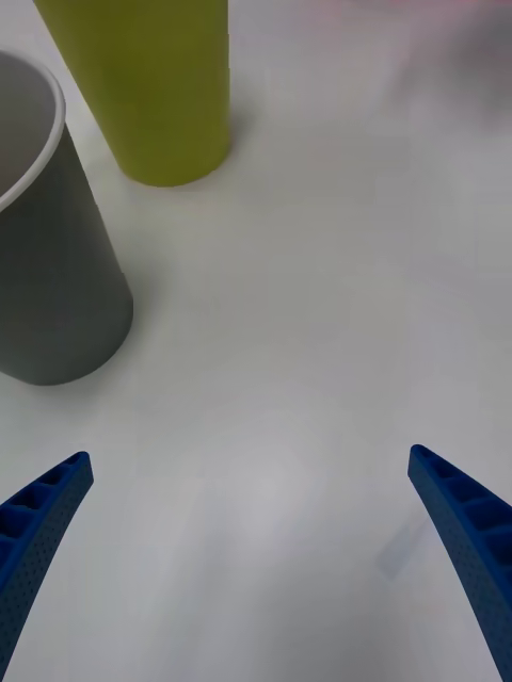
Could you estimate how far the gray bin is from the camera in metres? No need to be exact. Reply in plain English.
Roughly 0.30 metres from the viewpoint.
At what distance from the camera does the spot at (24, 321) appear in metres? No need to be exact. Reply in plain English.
Maybe 0.32 metres.
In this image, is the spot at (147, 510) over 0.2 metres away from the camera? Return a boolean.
true
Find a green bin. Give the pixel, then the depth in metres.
(161, 86), 0.42 metres
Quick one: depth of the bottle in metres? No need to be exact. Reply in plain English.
The camera can't see the bottle from here.
